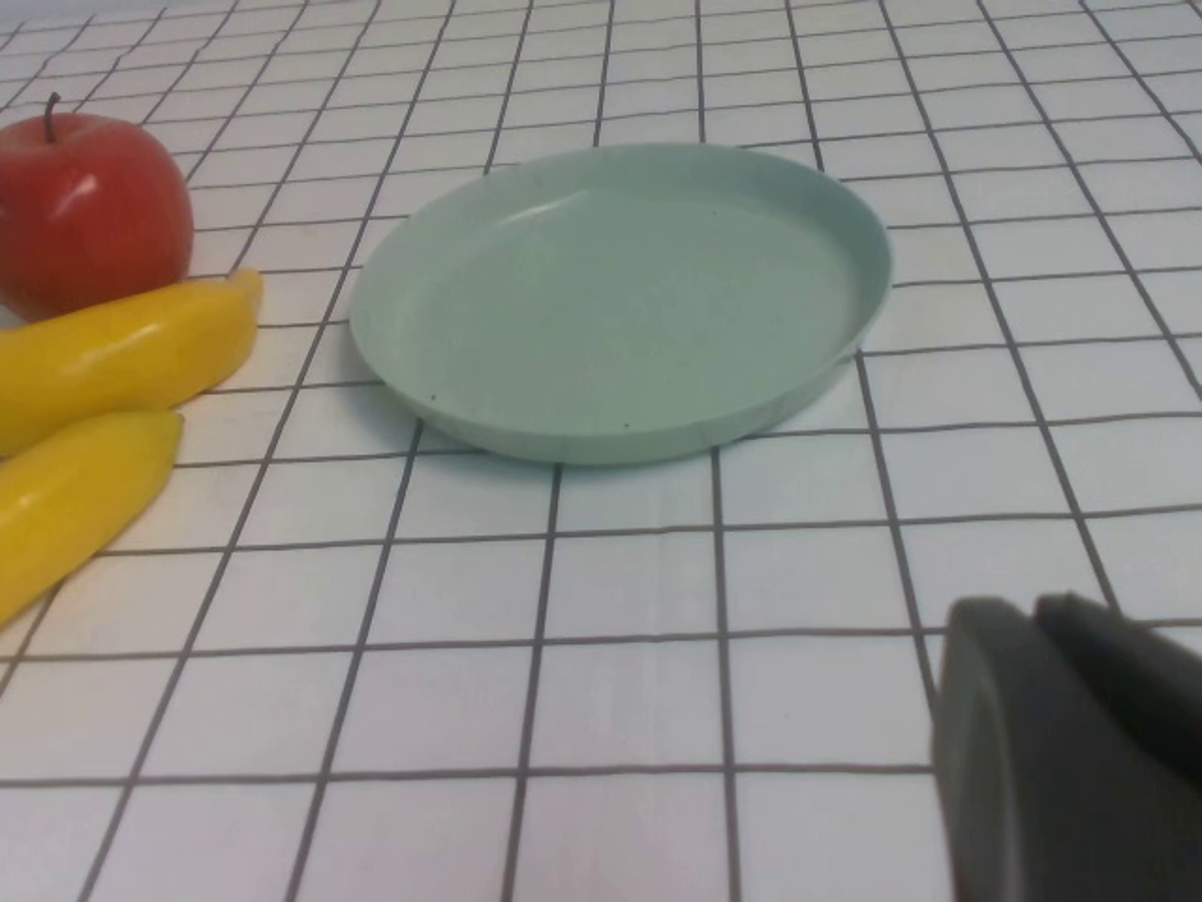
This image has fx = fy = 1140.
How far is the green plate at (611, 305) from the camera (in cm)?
39.7
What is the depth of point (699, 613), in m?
0.308
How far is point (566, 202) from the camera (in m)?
0.485
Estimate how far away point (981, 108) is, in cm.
53.6
